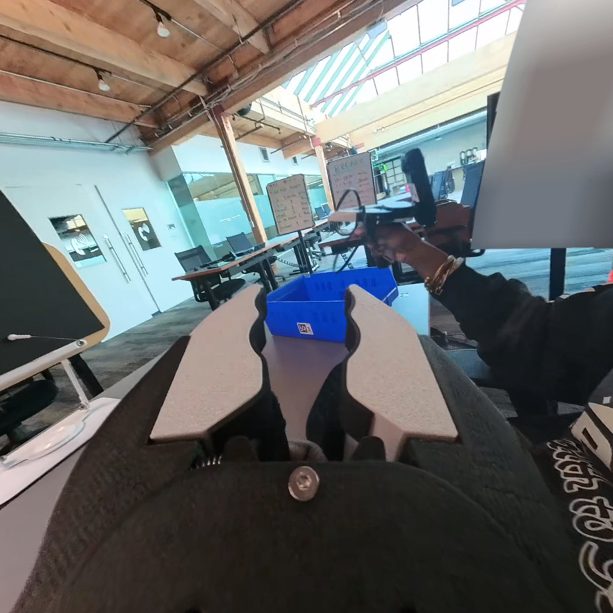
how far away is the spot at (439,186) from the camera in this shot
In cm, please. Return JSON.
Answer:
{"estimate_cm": 315.4}
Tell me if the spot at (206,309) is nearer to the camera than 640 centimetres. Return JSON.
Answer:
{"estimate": true}
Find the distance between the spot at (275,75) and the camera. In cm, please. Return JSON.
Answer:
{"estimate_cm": 379.1}
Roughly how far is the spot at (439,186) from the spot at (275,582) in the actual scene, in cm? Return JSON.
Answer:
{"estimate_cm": 382.9}
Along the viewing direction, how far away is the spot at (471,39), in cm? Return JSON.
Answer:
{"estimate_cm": 440.7}
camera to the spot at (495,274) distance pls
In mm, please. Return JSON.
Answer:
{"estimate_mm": 418}
